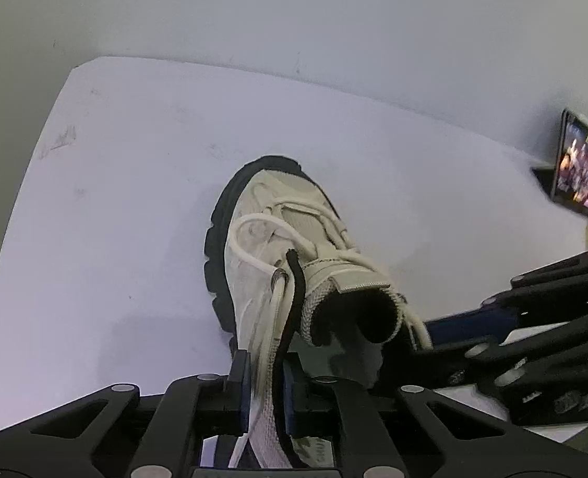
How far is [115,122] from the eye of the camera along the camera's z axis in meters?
0.323

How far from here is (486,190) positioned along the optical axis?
1.626 ft

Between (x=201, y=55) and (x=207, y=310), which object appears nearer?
(x=207, y=310)

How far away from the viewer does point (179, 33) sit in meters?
0.421

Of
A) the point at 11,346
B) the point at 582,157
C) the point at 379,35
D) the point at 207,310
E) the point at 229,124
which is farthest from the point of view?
the point at 582,157

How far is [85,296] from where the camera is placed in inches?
8.49

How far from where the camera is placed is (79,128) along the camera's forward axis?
0.998 ft

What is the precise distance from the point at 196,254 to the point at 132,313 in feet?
0.210

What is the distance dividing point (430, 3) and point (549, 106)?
34.8cm

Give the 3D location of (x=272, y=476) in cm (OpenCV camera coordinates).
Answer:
(-0.3, 4.0, 5.8)

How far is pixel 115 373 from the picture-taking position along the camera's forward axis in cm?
19.5

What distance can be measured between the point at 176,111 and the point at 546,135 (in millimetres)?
698

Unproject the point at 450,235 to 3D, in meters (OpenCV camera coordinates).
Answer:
(0.164, -0.005, 0.391)

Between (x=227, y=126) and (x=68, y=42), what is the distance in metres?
0.254

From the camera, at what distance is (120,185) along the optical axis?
28.0cm

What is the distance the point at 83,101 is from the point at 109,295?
22.2cm

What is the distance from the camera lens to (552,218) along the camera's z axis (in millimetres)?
552

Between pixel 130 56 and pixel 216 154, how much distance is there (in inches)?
8.74

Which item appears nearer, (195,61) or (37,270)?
(37,270)

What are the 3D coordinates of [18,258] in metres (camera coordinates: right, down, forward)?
(-0.178, 0.010, 0.211)

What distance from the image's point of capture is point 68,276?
219 mm

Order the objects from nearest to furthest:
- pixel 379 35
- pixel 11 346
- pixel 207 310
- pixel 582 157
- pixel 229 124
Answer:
pixel 11 346 → pixel 207 310 → pixel 229 124 → pixel 379 35 → pixel 582 157

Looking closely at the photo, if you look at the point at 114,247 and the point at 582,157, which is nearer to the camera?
the point at 114,247
